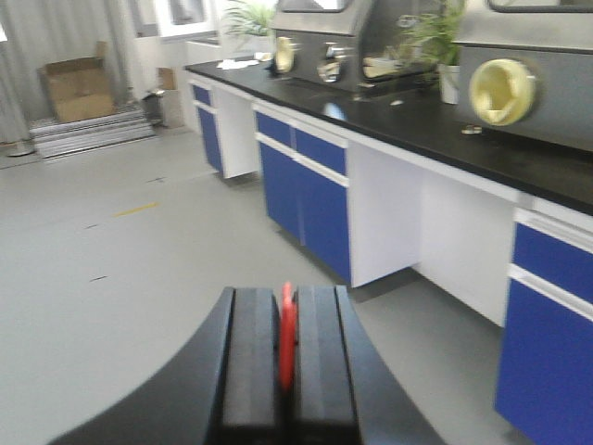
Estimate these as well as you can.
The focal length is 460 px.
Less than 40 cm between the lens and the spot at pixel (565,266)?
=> No.
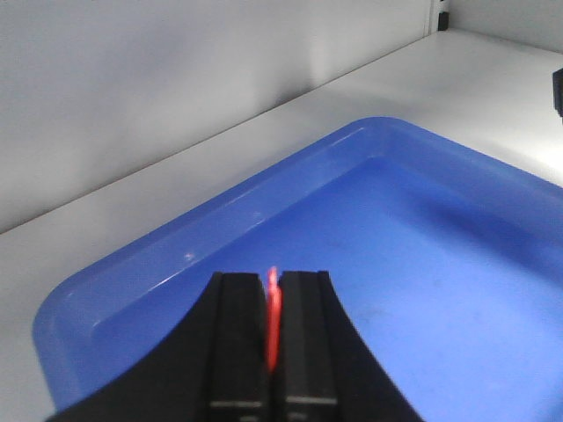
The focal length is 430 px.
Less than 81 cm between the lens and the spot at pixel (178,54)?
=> Yes.
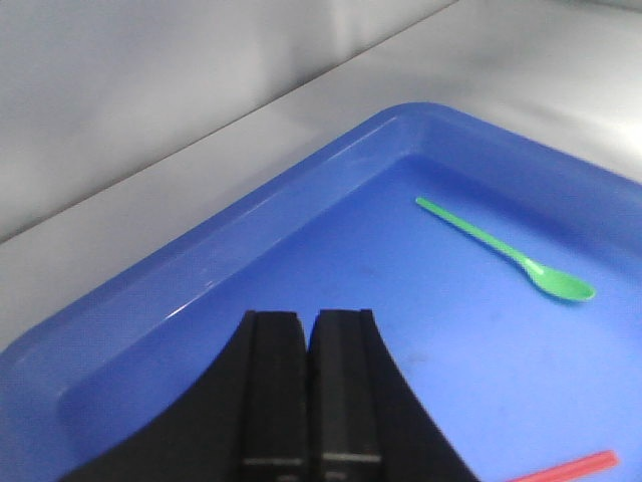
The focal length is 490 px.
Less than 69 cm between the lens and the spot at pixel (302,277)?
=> Yes.
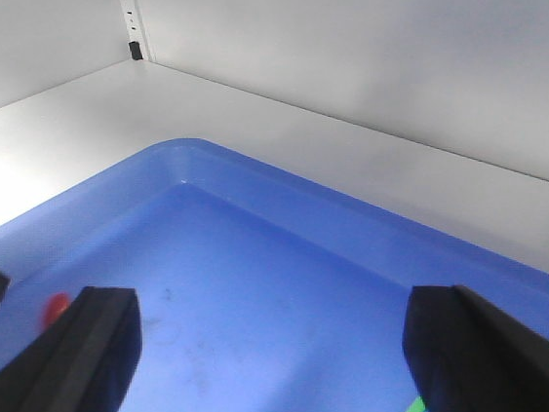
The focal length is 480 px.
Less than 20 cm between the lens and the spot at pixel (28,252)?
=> No.
